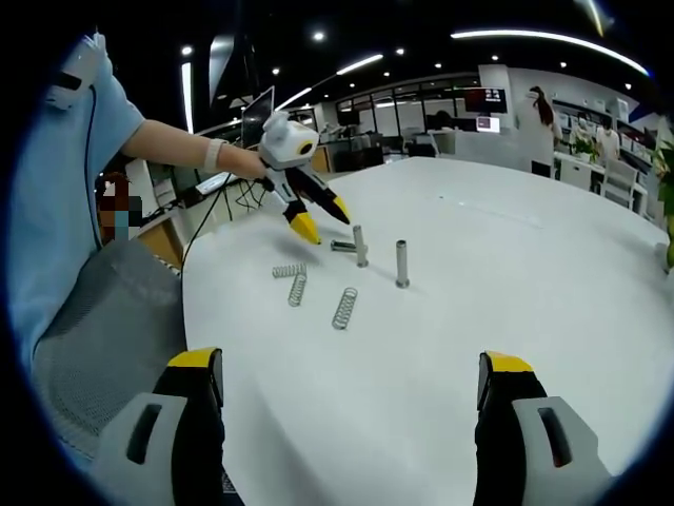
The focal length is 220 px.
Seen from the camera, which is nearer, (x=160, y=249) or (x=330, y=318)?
(x=330, y=318)

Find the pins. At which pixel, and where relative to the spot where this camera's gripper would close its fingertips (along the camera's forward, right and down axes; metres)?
[400,263], offset (0.119, 0.057, -0.055)

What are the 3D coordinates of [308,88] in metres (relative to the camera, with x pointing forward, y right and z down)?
(4.404, -0.969, -4.279)

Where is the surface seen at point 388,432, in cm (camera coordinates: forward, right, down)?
(12.5, 3.1, 12.9)

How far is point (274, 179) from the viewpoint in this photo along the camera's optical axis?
0.292m

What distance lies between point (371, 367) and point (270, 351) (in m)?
0.106

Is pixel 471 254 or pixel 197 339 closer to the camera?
pixel 197 339

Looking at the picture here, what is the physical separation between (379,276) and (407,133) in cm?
580.7

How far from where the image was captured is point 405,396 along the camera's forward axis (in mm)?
149

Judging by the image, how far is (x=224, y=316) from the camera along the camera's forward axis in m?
0.265

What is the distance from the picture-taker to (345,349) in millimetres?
201

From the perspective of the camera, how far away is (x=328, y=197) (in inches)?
13.96

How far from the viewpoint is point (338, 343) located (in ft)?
0.684

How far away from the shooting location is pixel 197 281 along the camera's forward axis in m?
0.359

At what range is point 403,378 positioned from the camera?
16.3 centimetres

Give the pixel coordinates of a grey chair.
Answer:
(96, 337)

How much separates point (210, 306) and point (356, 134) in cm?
556.2

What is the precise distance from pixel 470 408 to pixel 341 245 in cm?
29.1

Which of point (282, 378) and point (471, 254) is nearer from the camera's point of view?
point (282, 378)
